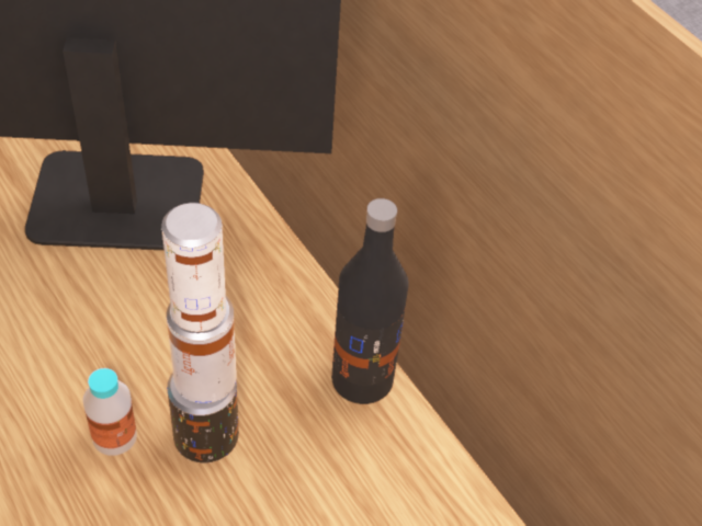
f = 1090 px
Depth reading at the bottle @ (370, 312)?
[a] 465cm [b] 116cm [c] 232cm
Answer: b
what depth is the monitor @ (132, 96) at
[a] 33cm [b] 133cm [c] 16cm [d] 66cm
Answer: b
nearer the camera? the surface at (230, 137) or the can @ (194, 266)
[a] the surface at (230, 137) [b] the can @ (194, 266)
Answer: b
How much depth separates the surface at (629, 175) from the surface at (622, 499)?
[a] 9cm [b] 17cm [c] 32cm
Answer: c
